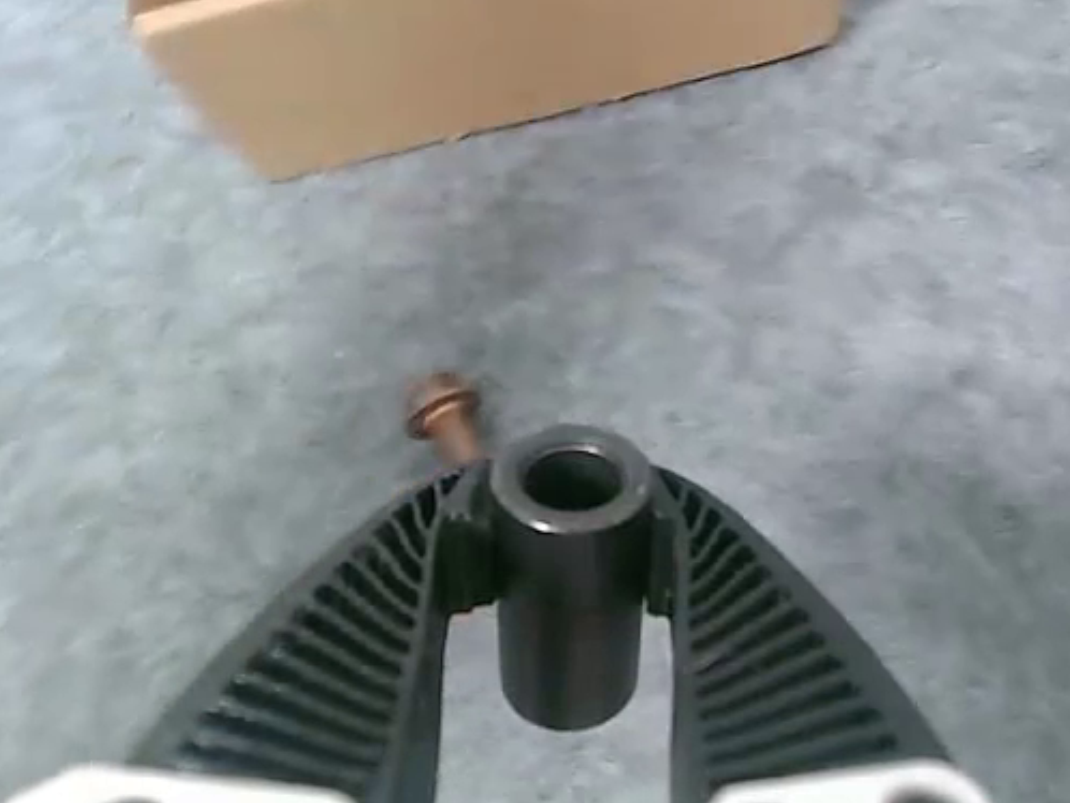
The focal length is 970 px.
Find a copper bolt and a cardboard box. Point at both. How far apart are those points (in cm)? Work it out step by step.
Copper bolt: pixel (441, 411), depth ≈ 24.6 cm
Cardboard box: pixel (331, 46), depth ≈ 27.0 cm
Difference across the image ≈ 10.5 cm
Depth difference = 27.0 - 24.6 = 2.4 cm
Total distance = √(difference across the image² + depth difference²) = √(10.5² + 2.4²) = 10.8 cm
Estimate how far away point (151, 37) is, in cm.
25.7
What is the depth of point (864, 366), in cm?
24.1
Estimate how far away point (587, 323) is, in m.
0.26
